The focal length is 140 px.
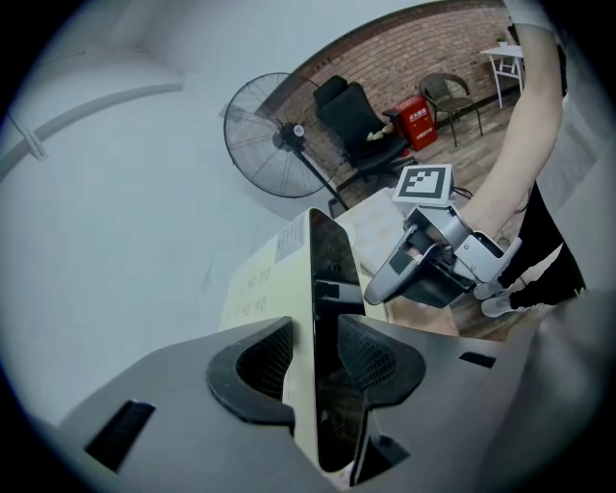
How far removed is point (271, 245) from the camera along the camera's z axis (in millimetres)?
183

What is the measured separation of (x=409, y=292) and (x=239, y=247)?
24.99 inches

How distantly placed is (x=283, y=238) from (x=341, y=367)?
0.144 metres

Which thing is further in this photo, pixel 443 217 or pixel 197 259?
pixel 197 259

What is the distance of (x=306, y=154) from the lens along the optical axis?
883mm

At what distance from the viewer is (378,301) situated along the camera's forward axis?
0.515 feet

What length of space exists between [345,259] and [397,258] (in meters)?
0.058

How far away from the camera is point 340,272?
145mm

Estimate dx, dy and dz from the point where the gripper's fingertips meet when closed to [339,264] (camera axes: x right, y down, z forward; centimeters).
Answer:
(2.2, -3.4, 3.9)

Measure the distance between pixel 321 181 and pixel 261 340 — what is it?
42.58 inches

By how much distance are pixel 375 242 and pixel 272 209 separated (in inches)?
28.04

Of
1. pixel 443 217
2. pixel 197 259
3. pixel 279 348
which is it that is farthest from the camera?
pixel 197 259

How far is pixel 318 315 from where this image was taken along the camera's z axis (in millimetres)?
99

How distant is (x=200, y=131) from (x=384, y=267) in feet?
4.001

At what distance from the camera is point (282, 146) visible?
2.512ft

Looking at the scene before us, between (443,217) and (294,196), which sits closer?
(443,217)

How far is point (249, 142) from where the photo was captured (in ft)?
2.171

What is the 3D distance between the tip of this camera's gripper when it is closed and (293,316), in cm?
2.6

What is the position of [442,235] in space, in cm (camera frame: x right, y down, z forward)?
(12.7, -1.0, 11.2)

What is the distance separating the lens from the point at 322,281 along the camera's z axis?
4.62 inches

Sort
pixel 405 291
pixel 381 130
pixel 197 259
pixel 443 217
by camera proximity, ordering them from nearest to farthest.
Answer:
pixel 443 217 < pixel 405 291 < pixel 197 259 < pixel 381 130

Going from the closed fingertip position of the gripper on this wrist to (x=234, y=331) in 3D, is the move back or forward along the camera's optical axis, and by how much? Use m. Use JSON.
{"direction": "back", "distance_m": 0.032}

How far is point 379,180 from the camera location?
1.432 m

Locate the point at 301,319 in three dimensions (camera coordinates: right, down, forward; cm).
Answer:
(-0.7, 5.8, 10.8)

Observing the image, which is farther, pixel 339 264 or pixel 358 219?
pixel 358 219

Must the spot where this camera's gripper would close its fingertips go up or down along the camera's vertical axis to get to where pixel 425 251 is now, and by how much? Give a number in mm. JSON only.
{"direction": "up", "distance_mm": 47}

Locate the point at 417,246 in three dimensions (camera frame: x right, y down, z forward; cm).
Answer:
(11.2, 0.1, 13.4)
